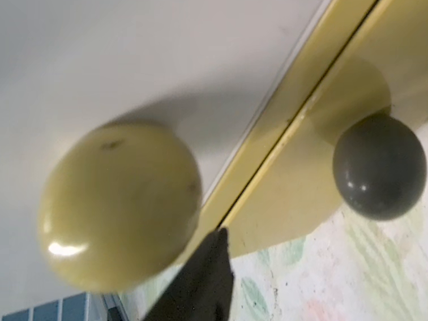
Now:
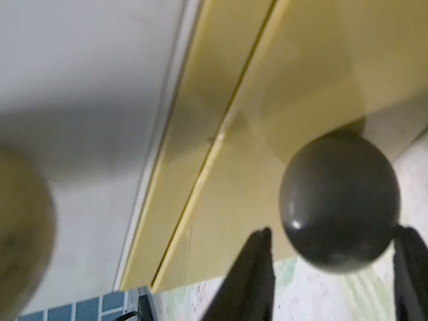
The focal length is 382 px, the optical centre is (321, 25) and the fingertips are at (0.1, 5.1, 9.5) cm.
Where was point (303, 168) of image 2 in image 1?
[355, 142]
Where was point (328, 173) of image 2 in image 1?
[375, 144]
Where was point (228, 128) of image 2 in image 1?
[308, 111]
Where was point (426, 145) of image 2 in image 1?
out of view
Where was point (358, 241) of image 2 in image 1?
[398, 194]
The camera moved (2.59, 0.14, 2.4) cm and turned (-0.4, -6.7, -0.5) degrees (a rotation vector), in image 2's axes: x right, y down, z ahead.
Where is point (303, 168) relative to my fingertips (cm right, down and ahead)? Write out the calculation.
Match in image 1: (355, 142)
Lens distortion: small
With the camera's turn undone = (355, 142) rotated by (0.4, 6.7, 0.5) degrees = (400, 142)
Shift in x = 400 − 303 = 97 px
Pixels from centre = 400 − 321 = 79 px
Depth = (focal length × move right − pixels from centre × move ahead) ÷ shift = (382 × 2.59 − 79 × 2.4) ÷ 97 = (989.38 − 189.6) ÷ 97 = 799.78 ÷ 97 = 8.2 cm
Right of the camera ≈ -0.4 cm
Down from the camera ≈ 2.9 cm
Offset = (right, down, depth) − fingertips = (-0.4, 2.9, 8.2) − (0.1, 5.1, 9.5) = (-0.5, -2.2, -1.3) cm
Between the fingers? no
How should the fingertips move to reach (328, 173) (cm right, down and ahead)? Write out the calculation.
Match in image 1: (375, 144)
Lens distortion: small
With the camera's turn undone = (375, 144) rotated by (0.4, 6.7, 0.5) degrees = (420, 145)
Shift in x = 420 − 328 = 92 px
Pixels from centre = 420 − 321 = 99 px
Depth = (focal length × move right − pixels from centre × move ahead) ÷ shift = (382 × 2.59 − 99 × 2.4) ÷ 92 = (989.38 − 237.6) ÷ 92 = 751.78 ÷ 92 = 8.2 cm
Right of the camera ≈ 0.1 cm
Down from the camera ≈ 2.9 cm
Offset = (right, down, depth) − fingertips = (0.1, 2.9, 8.2) − (0.1, 5.1, 9.5) = (0.0, -2.2, -1.3) cm
Between the fingers? no
